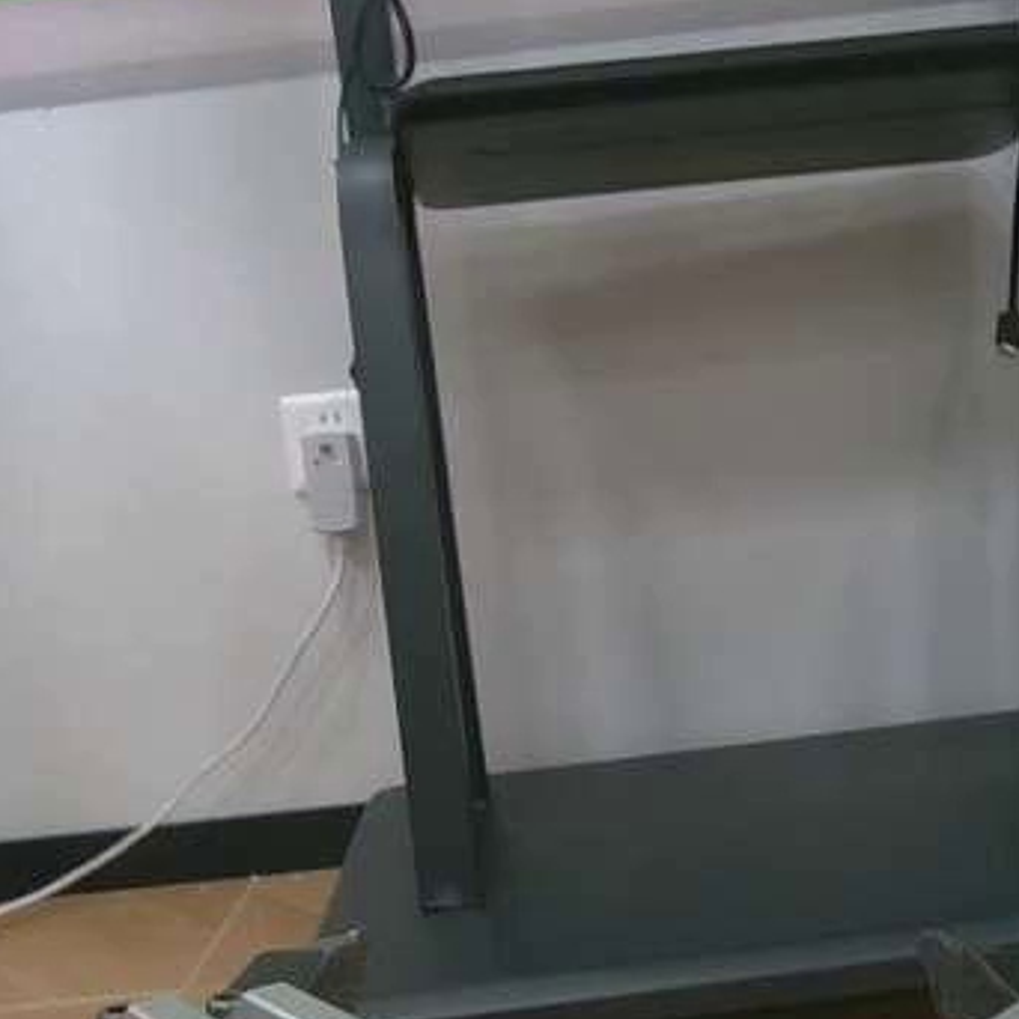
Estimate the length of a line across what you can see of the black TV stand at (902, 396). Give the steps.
Actual size ≈ 56.1 cm
Edges: (901, 35), (904, 982)
Size in the image = √((904 - 901)² + (982 - 35)²) = 947 px
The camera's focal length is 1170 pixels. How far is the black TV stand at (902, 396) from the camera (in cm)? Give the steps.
Distance = focal length · actual size / size in the image = 1170 · 56.1 / 947 = 69.3 cm
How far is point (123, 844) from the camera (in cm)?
106.7
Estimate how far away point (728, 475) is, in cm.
104.6
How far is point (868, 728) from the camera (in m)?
1.062
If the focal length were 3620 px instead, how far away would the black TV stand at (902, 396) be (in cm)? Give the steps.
Distance = focal length · actual size / size in the image = 3620 · 56.1 / 947 = 214.4 cm
